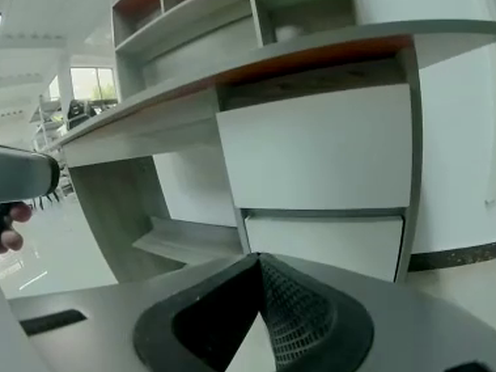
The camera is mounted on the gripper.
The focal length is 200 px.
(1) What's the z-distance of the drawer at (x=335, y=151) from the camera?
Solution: Roughly 7.4 in
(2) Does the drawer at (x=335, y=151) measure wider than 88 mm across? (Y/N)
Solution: Y
